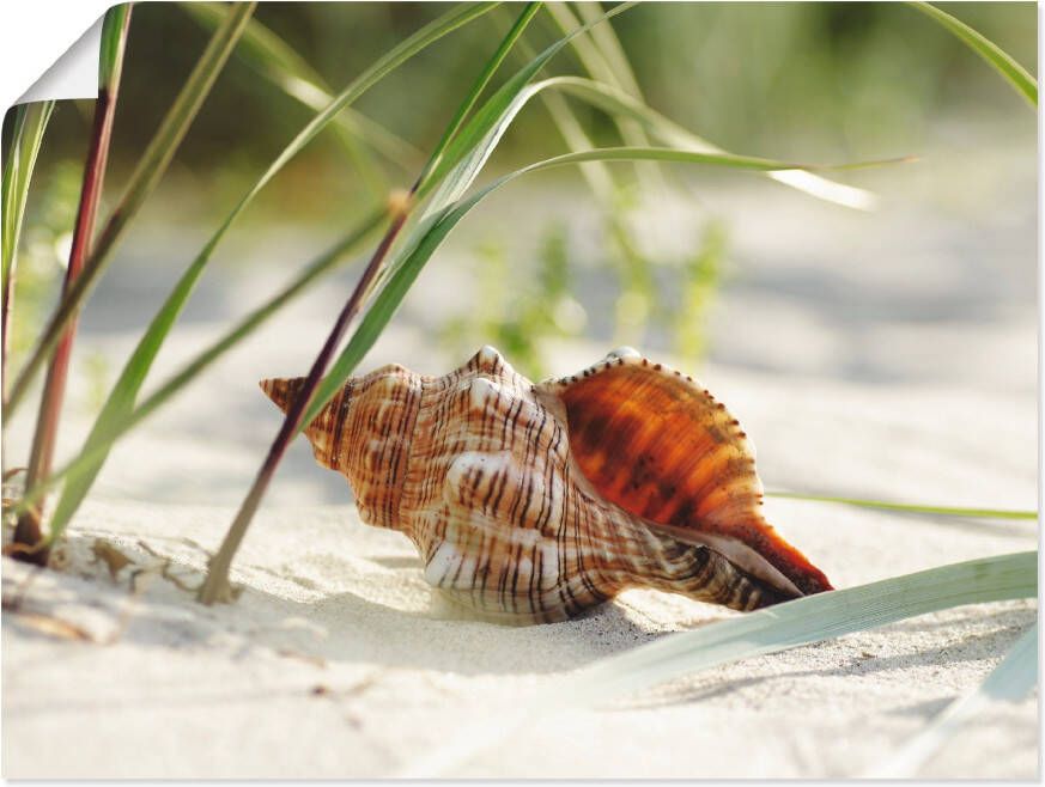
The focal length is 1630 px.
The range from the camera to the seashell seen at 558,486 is 0.307 m.
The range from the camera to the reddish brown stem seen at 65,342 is 0.278 m.
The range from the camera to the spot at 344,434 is 0.324 m.
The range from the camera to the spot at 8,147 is 0.291 m.
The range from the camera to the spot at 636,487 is 0.330 m.
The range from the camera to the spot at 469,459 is 0.302 m.
